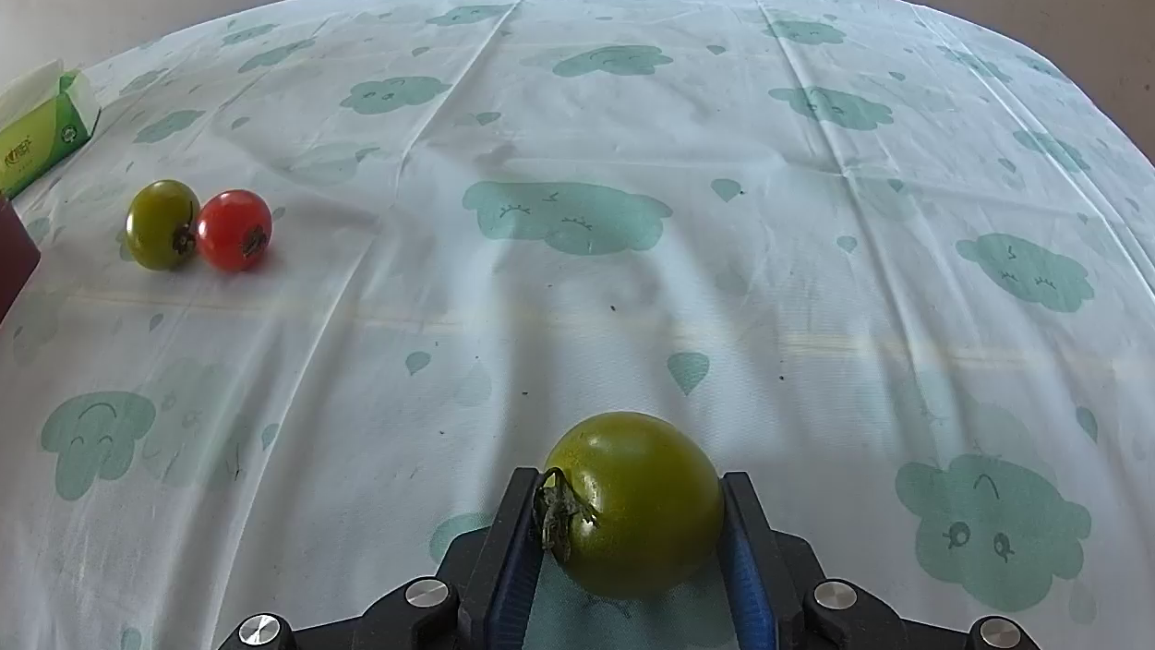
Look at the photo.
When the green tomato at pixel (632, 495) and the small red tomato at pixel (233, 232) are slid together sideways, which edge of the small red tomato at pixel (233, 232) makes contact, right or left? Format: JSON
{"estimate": "right"}
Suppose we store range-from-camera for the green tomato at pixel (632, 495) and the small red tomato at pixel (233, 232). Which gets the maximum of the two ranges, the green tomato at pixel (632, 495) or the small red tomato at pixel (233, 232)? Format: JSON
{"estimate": "the small red tomato"}
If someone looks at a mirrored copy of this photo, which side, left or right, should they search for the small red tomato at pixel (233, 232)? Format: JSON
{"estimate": "right"}
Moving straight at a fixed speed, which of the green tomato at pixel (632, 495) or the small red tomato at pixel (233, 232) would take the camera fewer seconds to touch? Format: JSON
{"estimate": "the green tomato"}
